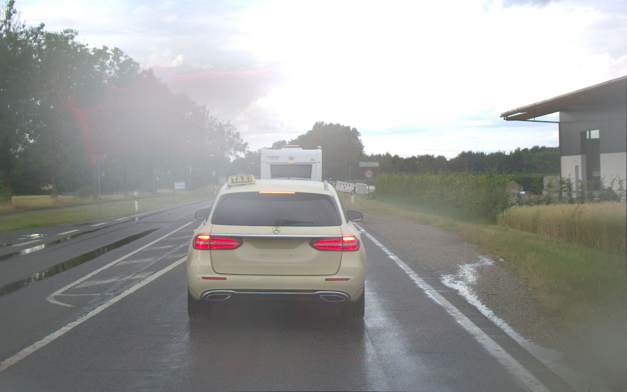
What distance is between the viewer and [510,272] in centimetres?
1805

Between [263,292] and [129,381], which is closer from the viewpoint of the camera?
[129,381]

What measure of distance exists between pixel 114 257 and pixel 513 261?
7413 mm

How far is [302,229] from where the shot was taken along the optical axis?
1065 centimetres

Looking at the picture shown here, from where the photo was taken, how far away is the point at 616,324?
390 inches

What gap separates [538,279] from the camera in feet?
52.8

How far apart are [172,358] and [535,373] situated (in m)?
2.98

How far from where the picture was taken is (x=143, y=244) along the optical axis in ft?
82.9

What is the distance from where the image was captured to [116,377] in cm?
848

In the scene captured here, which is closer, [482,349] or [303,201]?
[482,349]

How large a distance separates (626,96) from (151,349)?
220 ft

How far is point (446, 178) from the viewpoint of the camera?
6159 cm

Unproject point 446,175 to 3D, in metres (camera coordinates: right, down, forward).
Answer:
(7.52, -0.93, 62.37)

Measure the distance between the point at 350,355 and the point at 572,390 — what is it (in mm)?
2342

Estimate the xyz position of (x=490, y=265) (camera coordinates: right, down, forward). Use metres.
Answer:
(3.16, 1.28, 19.75)

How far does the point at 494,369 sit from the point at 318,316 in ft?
7.53

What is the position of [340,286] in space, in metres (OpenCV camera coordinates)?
(0.28, 0.89, 10.59)

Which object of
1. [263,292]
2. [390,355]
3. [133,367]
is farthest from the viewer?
[263,292]

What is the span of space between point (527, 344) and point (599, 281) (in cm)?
484

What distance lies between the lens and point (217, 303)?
10.6 meters

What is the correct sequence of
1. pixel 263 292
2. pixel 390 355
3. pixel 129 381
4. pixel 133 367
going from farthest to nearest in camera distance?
pixel 263 292, pixel 390 355, pixel 133 367, pixel 129 381

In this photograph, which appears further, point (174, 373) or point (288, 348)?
point (288, 348)

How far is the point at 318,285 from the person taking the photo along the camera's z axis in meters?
10.6
